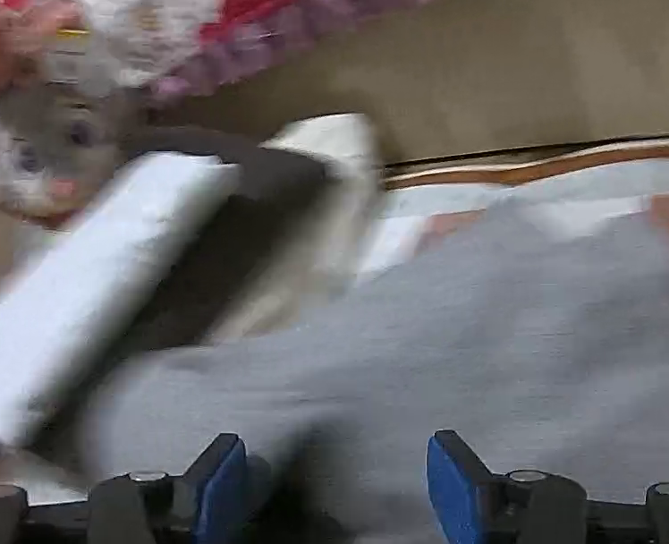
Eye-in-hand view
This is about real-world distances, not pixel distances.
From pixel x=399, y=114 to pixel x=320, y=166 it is 4 inches.
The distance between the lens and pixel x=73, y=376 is 17 inches.
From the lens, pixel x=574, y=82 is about 19 inches away.
